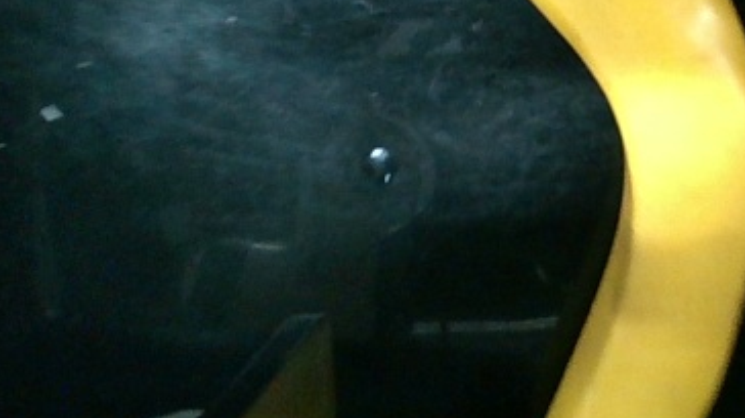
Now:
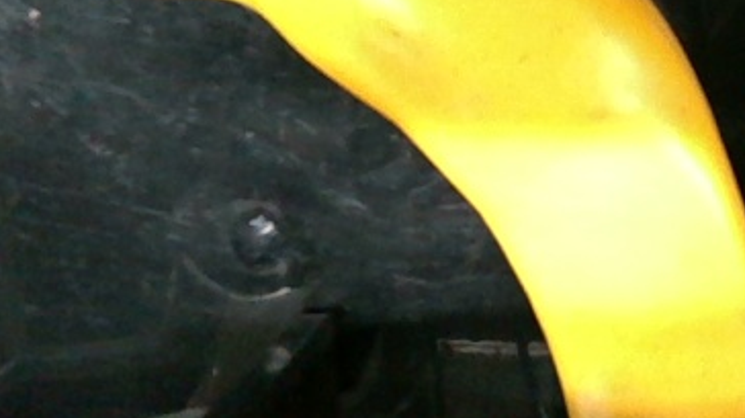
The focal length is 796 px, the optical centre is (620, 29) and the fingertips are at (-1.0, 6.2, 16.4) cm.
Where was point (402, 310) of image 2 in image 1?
[474, 209]
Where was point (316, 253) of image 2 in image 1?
[417, 172]
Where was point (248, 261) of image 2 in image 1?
[372, 179]
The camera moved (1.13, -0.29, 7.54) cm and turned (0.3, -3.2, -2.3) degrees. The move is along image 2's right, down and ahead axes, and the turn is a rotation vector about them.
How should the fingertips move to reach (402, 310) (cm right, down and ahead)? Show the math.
In image 1: (474, 209)
Lens distortion: small
With the camera's turn undone = (474, 209) rotated by (-0.3, 3.2, 2.3) degrees = (512, 207)
Parallax in x = 512 - 402 = 110 px
Pixels from centre = 512 - 620 = -108 px
Depth = (focal length · move right - pixels from centre · move ahead) / parallax = (796 · 1.13 - (-108) · 7.54) / 110 = (899.48 - (-814.32)) / 110 = 1713.8 / 110 = 15.6 cm
Right of the camera = (x - centre x) · depth / focal length = (402 - 620) · 15.6 / 796 = -4.3 cm
Down from the camera = (y - centre y) · depth / focal length = (310 - 29) · 15.6 / 796 = 5.5 cm
From the fingertips = (right, down, depth) - fingertips = (-4.3, 5.5, 15.6) - (-1.0, 6.2, 16.4) = (-3.3, -0.7, -0.8) cm
Between the fingers? maybe
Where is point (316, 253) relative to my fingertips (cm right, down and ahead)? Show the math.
In image 1: (417, 172)
Lens distortion: small
With the camera's turn undone = (417, 172) rotated by (-0.3, 3.2, 2.3) degrees = (458, 167)
Parallax in x = 458 - 316 = 142 px
Pixels from centre = 458 - 620 = -162 px
Depth = (focal length · move right - pixels from centre · move ahead) / parallax = (796 · 1.13 - (-162) · 7.54) / 142 = (899.48 - (-1221.48)) / 142 = 2120.96 / 142 = 14.9 cm
Right of the camera = (x - centre x) · depth / focal length = (316 - 620) · 14.9 / 796 = -5.7 cm
Down from the camera = (y - centre y) · depth / focal length = (253 - 29) · 14.9 / 796 = 4.2 cm
From the fingertips = (right, down, depth) - fingertips = (-5.7, 4.2, 14.9) - (-1.0, 6.2, 16.4) = (-4.7, -2.0, -1.5) cm
Between the fingers? no
